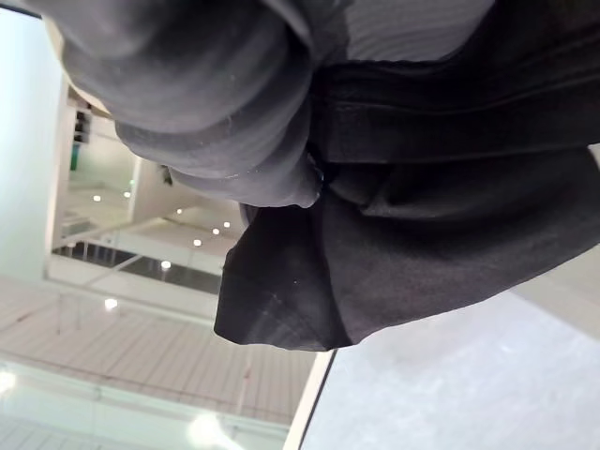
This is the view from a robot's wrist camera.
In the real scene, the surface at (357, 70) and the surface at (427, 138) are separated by 32mm, point to point.
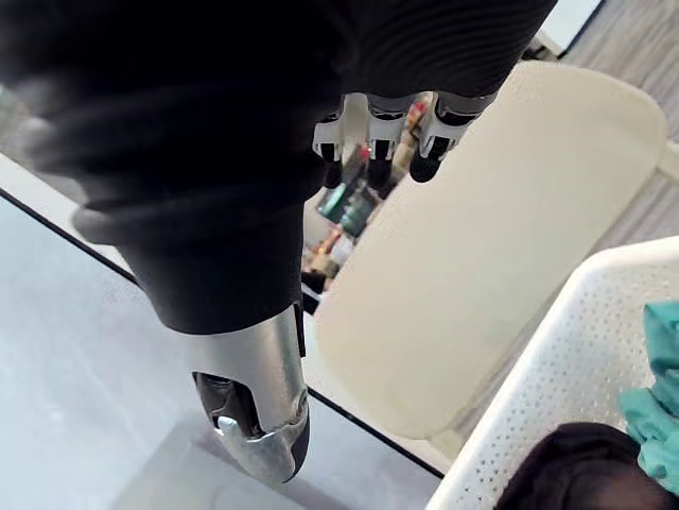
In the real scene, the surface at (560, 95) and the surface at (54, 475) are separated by 751mm, point to point.
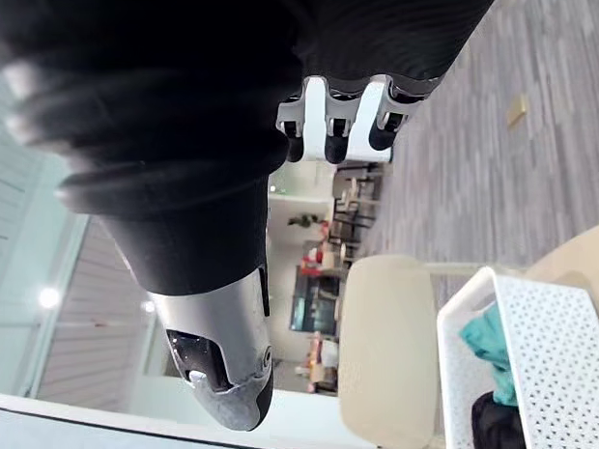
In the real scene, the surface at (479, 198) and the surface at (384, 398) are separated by 1216mm, point to point.
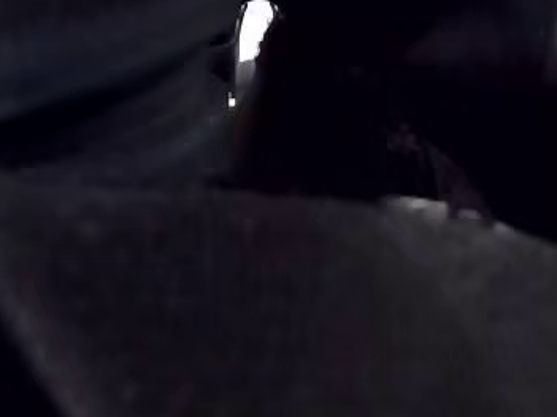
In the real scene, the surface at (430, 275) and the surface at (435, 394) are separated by 24mm, point to point.
